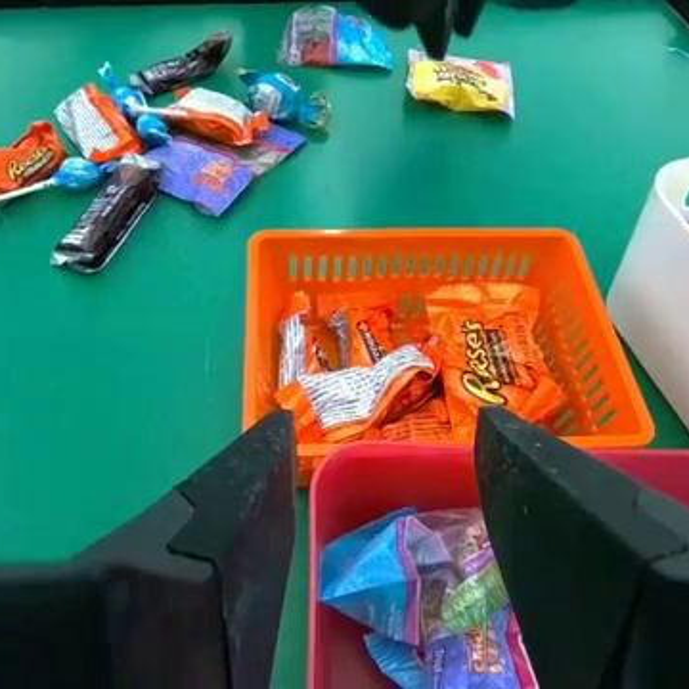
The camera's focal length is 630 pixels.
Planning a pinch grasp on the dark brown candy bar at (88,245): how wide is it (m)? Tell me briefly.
Around 0.026 m, I'd say.
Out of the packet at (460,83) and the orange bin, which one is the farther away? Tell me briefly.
The packet is more distant.
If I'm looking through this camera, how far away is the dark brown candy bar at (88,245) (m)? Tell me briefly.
0.336 m, roughly.
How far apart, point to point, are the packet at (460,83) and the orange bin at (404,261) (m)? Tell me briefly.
roughly 0.219 m
